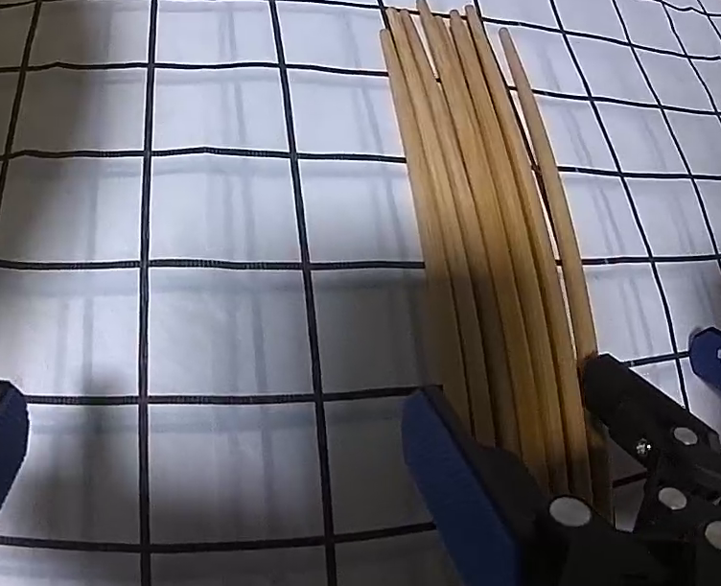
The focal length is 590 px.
Q1. Range to the spot at (253, 442)? (Unit: cm) Format: JSON
A1. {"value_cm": 15.0}

Q2. Which is the more faraway one, the spot at (662, 12) or the spot at (607, 243)? Format: JSON
A2. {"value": "spot at (662, 12)"}

Q3. Let me know how far beyond the spot at (311, 298) the spot at (690, 390) sits along the viewing direction. (Unit: cm) Format: JSON
A3. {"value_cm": 3.0}

Q4. Need depth of the spot at (576, 486) from the camera. (Unit: cm) Format: JSON
A4. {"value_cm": 17.0}

